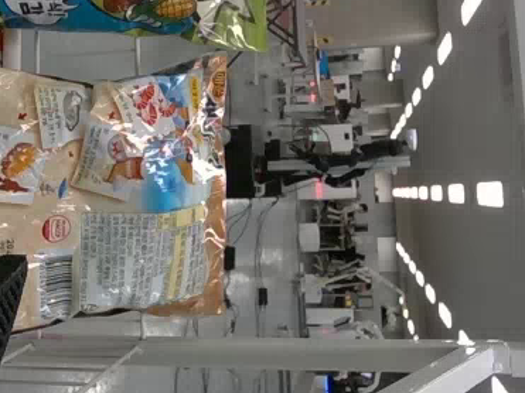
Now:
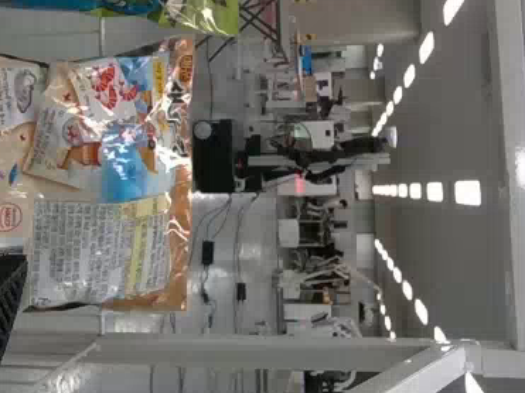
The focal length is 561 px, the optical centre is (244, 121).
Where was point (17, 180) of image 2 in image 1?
[66, 193]
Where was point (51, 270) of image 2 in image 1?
[98, 278]
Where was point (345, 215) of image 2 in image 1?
[366, 218]
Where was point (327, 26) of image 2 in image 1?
[344, 28]
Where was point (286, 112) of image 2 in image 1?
[304, 116]
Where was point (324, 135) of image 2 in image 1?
[343, 138]
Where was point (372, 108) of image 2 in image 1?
[391, 110]
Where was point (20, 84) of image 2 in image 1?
[68, 104]
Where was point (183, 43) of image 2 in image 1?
[216, 60]
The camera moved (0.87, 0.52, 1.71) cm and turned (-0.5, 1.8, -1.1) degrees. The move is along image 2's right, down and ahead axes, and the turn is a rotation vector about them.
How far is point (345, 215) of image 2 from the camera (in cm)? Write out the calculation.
Same point in image 1: (366, 218)
Lens distortion: small
Corrected for the turn = (366, 218) rotated by (0.5, -1.8, 1.1) degrees = (346, 215)
Shift in x = 346 - 345 = 1 px, too small to triangulate
Depth by eye ≈ 599.9 cm
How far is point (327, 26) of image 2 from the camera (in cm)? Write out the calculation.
Same point in image 1: (344, 28)
Lens distortion: small
Corrected for the turn = (344, 28) rotated by (0.5, -1.8, 1.1) degrees = (328, 25)
Shift in x = 328 - 327 = 1 px, too small to triangulate
Depth by eye ≈ 557.4 cm
